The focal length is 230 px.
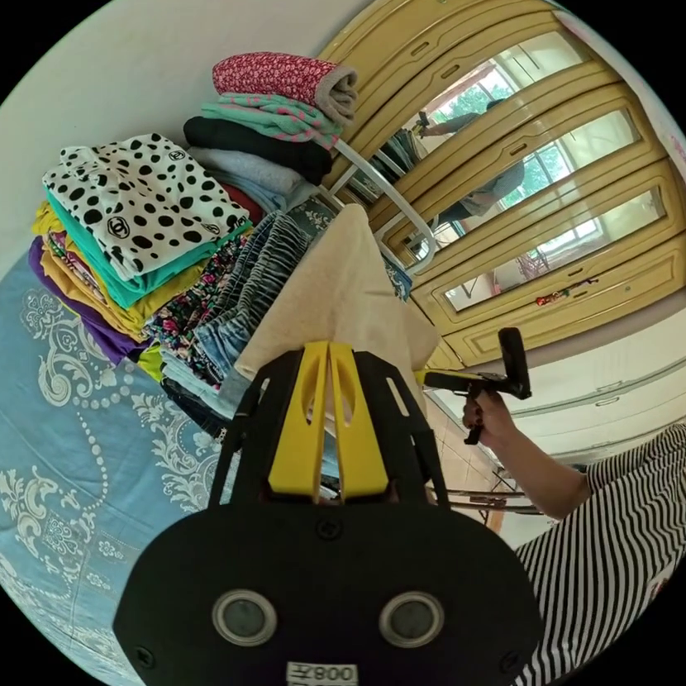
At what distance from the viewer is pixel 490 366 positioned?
5.270ft

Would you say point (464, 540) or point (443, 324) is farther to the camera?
point (443, 324)

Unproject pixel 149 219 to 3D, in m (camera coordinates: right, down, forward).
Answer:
(-0.307, -0.205, 0.261)

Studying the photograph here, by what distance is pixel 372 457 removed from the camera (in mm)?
69

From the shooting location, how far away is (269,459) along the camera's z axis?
6.5 cm

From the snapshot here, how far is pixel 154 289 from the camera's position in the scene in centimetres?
27.4

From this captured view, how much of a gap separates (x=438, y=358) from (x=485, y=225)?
1.106 metres

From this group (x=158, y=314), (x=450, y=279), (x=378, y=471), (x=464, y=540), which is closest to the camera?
(x=464, y=540)

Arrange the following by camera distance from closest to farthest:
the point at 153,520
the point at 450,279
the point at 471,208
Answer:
the point at 153,520 < the point at 471,208 < the point at 450,279

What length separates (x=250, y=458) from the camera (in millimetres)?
65

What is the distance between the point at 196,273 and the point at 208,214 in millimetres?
124

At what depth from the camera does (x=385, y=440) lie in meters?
0.074

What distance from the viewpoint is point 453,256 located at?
1.171m

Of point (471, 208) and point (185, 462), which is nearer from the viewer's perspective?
point (185, 462)

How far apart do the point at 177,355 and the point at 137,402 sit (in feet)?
1.069

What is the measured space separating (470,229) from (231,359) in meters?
1.311

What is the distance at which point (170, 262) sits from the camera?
0.287m

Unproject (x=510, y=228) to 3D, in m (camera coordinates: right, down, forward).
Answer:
(0.836, -0.574, 0.906)

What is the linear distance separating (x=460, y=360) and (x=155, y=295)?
190.9cm

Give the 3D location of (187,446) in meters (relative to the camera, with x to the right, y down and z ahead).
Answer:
(-0.342, 0.226, 0.406)

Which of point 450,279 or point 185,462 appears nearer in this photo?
point 185,462

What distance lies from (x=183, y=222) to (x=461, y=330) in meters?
1.633

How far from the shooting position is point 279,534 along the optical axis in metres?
0.042
